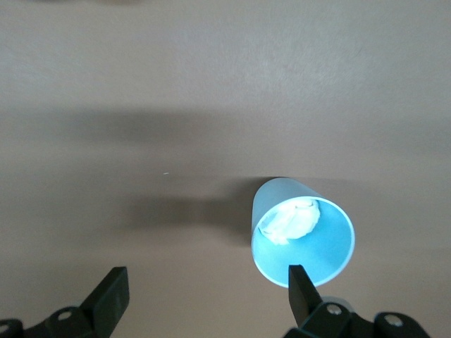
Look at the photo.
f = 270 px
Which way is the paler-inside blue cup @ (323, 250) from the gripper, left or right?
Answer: Right.
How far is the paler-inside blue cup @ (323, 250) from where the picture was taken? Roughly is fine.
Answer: 22 centimetres.
